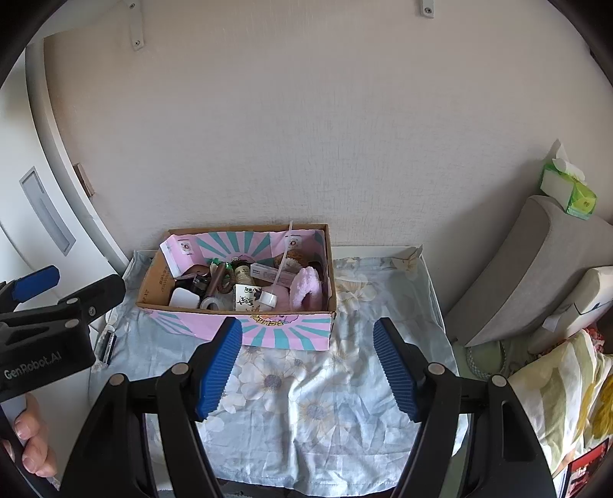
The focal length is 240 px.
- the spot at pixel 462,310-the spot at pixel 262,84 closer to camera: The spot at pixel 262,84.
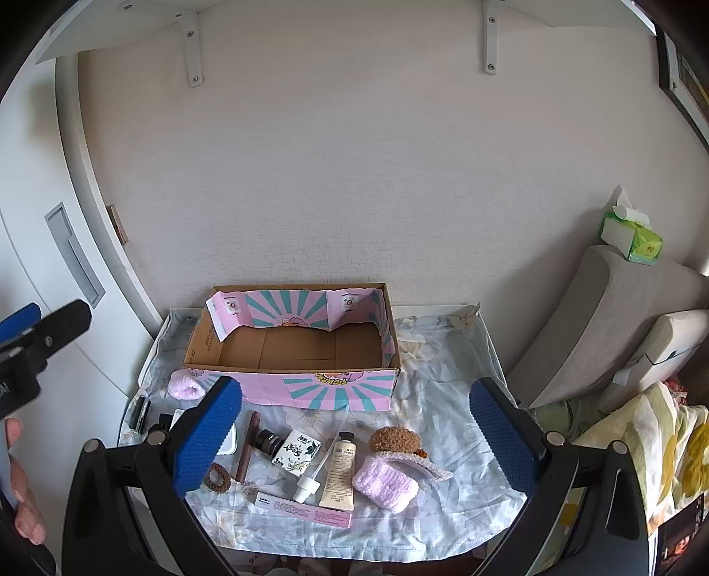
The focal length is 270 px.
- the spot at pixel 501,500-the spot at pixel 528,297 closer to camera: The spot at pixel 501,500.
